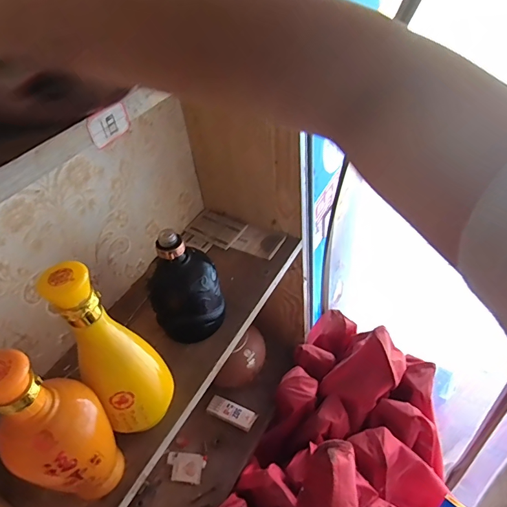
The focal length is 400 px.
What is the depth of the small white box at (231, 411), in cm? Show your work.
Opposite edges: (209, 402), (253, 423)
True size ≈ 10.6 cm
Size in pixels = √((253 - 209)² + (423 - 402)²) = 49 px
Depth = focal length × true size / size in pixels = 400 × 10.6 / 49 = 86.5 cm
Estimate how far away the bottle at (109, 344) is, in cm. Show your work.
Opposite edges: (53, 265), (155, 425)
True size ≈ 20.0 cm
Size in pixels = √((155 - 53)² + (425 - 265)²) = 190 px
Depth = focal length × true size / size in pixels = 400 × 20.0 / 190 = 42.1 cm
